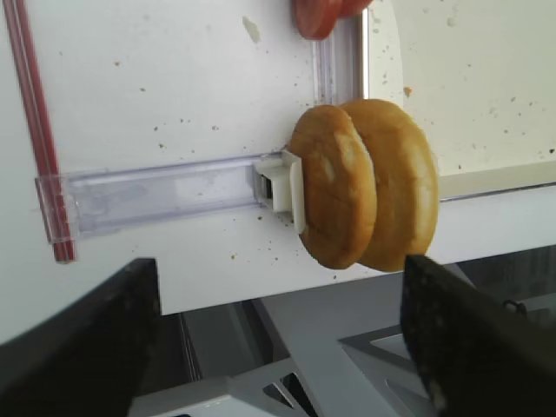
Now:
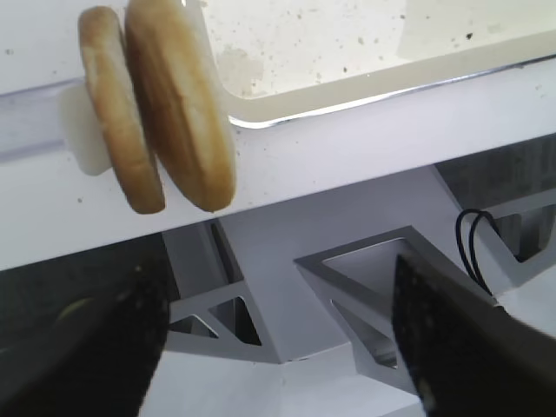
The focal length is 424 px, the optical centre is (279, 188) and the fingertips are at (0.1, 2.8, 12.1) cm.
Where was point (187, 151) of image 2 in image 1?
[394, 220]
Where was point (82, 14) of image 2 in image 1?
[321, 110]
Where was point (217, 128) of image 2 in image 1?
[436, 204]
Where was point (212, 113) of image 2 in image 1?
[435, 192]
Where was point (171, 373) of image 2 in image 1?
out of view
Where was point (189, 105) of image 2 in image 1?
[421, 185]
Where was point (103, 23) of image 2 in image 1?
[347, 118]
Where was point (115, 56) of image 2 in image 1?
[361, 143]
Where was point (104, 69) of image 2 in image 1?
[358, 152]
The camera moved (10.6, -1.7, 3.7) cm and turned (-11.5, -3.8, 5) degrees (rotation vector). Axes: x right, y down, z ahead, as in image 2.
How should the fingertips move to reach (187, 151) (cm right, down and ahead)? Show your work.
In image 1: (394, 220)
Lens distortion: small
Without the rotation = (394, 220) rotated by (11.5, 3.8, -5) degrees = (424, 123)
Shift in x = 424 - 187 = 237 px
Pixels from centre = 424 - 279 = 145 px
Depth = (focal length · move right - pixels from centre · move ahead) / shift = (424 · 10.6 - 145 · 3.7) / 237 = (4494.4 - 536.5) / 237 = 3957.9 / 237 = 16.7 cm
Right of the camera = (x - centre x) · depth / focal length = (187 - 279) · 16.7 / 424 = -3.6 cm
Down from the camera = (y - centre y) · depth / focal length = (151 - 188) · 16.7 / 424 = -1.5 cm
From the fingertips = (right, down, depth) - fingertips = (-3.6, -1.5, 16.7) - (0.1, 2.8, 12.1) = (-3.7, -4.3, 4.6) cm
Is that point where the fingertips would close? no
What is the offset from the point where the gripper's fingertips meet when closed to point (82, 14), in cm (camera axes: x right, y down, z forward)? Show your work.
In image 1: (321, 110)
Lens distortion: small
Without the rotation = (321, 110) rotated by (11.5, 3.8, -5) degrees = (342, 11)
Shift in x = 342 - 82 = 260 px
Pixels from centre = 342 - 279 = 63 px
Depth = (focal length · move right - pixels from centre · move ahead) / shift = (424 · 10.6 - 63 · 3.7) / 260 = (4494.4 - 233.1) / 260 = 4261.3 / 260 = 16.4 cm
Right of the camera = (x - centre x) · depth / focal length = (82 - 279) · 16.4 / 424 = -7.6 cm
Down from the camera = (y - centre y) · depth / focal length = (14 - 188) · 16.4 / 424 = -6.7 cm
From the fingertips = (right, down, depth) - fingertips = (-7.6, -6.7, 16.4) - (0.1, 2.8, 12.1) = (-7.7, -9.5, 4.3) cm
Is that point where the fingertips would close? no
